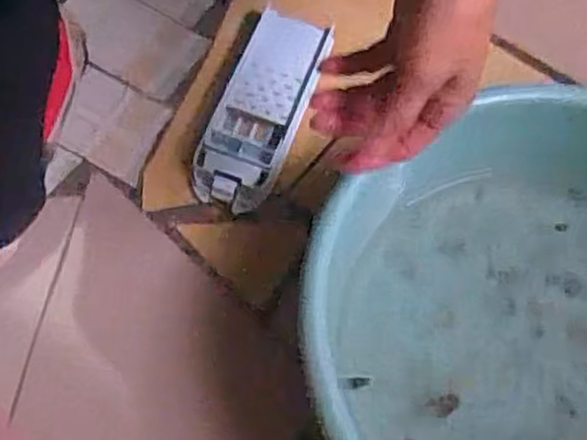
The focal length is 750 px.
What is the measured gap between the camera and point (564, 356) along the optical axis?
0.558m

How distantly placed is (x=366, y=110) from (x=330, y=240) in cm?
9.0

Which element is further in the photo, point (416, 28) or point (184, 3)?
point (184, 3)

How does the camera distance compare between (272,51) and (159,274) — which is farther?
(272,51)

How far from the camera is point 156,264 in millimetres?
584

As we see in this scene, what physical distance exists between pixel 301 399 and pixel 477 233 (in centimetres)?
18.6

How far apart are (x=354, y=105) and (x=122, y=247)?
24.5 centimetres

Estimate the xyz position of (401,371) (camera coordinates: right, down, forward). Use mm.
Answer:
(75, 106, 545)

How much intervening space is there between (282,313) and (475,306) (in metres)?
0.142

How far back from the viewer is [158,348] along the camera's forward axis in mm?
564

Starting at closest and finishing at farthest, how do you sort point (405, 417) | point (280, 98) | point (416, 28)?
point (416, 28), point (405, 417), point (280, 98)

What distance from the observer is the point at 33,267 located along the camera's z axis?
572 millimetres

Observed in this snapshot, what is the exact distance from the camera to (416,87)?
1.306 feet

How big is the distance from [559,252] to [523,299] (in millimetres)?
49

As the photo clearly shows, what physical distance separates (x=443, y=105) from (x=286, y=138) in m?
0.212

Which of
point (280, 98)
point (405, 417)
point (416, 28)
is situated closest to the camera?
point (416, 28)

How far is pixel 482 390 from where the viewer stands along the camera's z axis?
541mm

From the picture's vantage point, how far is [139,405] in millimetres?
548

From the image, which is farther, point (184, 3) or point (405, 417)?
point (184, 3)

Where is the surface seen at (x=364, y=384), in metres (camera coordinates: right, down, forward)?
(0.048, 0.111, 0.529)

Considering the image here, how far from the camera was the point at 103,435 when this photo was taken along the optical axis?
1.761 feet

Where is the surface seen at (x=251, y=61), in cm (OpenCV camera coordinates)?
(-3.7, -13.7, 63.3)

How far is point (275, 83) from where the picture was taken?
0.628 meters
